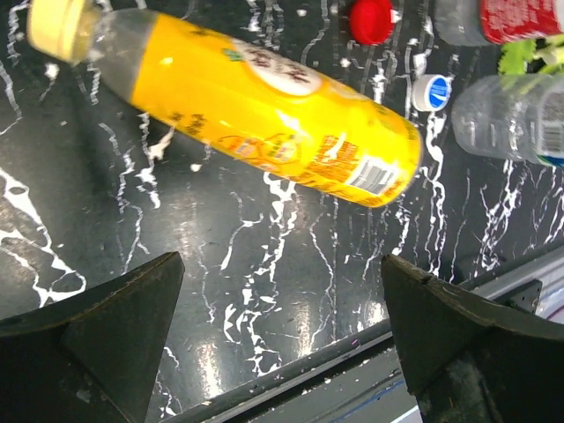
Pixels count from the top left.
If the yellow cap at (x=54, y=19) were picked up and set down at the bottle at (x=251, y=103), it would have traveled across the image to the right.
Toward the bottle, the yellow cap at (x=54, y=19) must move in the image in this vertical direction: down.
